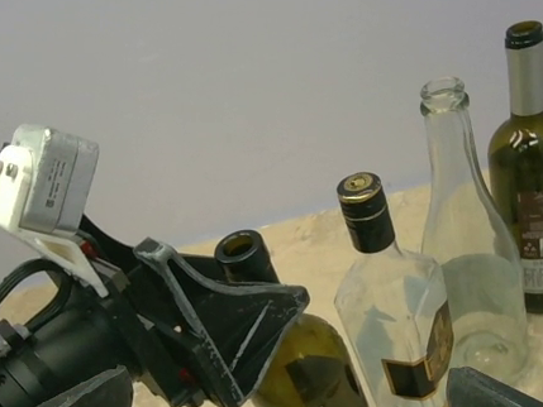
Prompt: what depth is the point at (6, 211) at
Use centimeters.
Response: 22.2 centimeters.

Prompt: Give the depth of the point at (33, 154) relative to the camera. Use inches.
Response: 8.6 inches.

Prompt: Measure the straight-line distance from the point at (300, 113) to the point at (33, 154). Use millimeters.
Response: 562 millimeters.

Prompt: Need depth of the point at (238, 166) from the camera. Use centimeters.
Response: 80.4 centimeters.

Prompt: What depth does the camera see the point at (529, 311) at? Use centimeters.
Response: 55.1 centimeters.

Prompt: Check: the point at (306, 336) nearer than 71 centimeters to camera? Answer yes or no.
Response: Yes.

